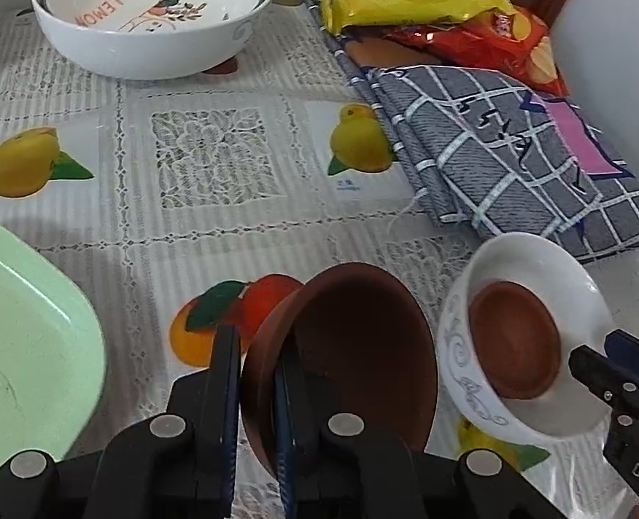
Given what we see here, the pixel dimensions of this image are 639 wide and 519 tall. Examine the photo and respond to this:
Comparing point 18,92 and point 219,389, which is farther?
point 18,92

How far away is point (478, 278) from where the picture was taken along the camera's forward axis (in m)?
0.242

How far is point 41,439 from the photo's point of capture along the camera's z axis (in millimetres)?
165

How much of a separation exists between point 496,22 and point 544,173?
7.36 inches

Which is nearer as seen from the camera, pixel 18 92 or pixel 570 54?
pixel 18 92

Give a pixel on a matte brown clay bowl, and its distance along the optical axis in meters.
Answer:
[362, 353], 0.143 meters

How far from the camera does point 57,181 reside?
24.3 cm

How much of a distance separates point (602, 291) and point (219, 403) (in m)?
0.371

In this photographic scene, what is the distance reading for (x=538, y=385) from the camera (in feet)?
0.769

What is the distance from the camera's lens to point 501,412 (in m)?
0.192

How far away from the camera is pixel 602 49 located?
0.484m

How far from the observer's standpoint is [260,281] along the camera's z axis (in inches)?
10.00

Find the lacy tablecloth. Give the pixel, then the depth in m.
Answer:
[143,185], 0.263 m

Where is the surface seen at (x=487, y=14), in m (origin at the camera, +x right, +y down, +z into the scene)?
(0.192, -0.256, 0.411)

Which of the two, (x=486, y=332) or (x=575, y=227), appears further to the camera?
(x=575, y=227)

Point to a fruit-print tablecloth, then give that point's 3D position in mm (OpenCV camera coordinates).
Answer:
(187, 156), at (-87, -68, 283)

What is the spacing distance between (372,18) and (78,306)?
1.153 ft

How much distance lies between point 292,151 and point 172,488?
10.76 inches

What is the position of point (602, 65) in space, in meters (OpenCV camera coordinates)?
(0.408, -0.253, 0.493)

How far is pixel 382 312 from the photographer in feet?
0.448
